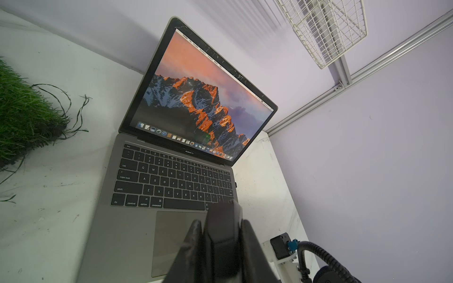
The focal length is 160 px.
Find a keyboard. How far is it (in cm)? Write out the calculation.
Location: (159, 180)
Edge pixels: (170, 208), (181, 158)
Span in the image = sqrt((181 - 170)^2 + (208 - 158)^2) = 51 px
Real span ≈ 10.0 cm
Depth = focal length * real span / span in the image = 160 * 10.0 / 51 = 31.4 cm
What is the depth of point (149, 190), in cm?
28.0
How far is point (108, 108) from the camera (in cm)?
30.4
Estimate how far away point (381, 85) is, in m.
0.597
